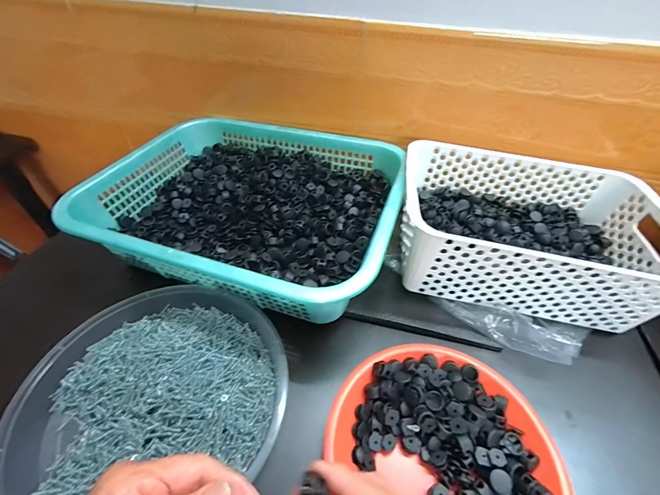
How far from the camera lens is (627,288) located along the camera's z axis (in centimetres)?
31.3

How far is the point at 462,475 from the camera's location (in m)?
0.264

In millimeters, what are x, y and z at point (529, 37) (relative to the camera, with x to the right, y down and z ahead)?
(236, -250, 373)

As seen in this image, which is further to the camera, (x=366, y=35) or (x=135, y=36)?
(x=135, y=36)

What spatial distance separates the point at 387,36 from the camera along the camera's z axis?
0.408 meters

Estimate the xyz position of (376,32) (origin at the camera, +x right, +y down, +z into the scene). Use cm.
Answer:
(6.1, -28.0, 40.9)

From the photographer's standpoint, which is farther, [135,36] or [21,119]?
[135,36]

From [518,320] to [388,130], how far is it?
1.061ft

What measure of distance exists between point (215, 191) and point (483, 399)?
432 millimetres

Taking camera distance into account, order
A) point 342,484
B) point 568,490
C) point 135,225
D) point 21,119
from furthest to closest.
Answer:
point 21,119 → point 135,225 → point 568,490 → point 342,484

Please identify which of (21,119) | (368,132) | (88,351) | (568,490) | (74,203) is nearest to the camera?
(568,490)

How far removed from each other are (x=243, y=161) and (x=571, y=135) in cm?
48.1

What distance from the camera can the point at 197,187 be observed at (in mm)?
490

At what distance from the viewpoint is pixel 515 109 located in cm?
42.5

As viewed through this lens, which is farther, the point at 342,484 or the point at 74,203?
the point at 74,203

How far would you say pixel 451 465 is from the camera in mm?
273

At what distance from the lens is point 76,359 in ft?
1.061

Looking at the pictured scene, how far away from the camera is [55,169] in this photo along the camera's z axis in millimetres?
1026

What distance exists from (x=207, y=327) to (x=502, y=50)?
483mm

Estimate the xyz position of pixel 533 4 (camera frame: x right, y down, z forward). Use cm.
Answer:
(102.1, -122.3, 158.0)

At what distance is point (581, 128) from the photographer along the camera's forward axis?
0.420 metres

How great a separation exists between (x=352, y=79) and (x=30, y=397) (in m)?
0.517

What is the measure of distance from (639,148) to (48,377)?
0.737m
